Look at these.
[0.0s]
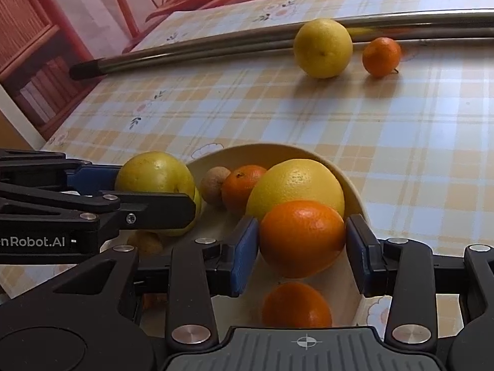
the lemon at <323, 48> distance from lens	32 cm
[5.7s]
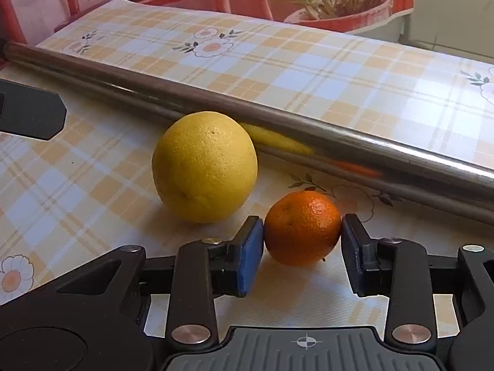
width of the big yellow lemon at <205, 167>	5 cm
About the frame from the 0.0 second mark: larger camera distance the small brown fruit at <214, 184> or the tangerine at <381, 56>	the tangerine
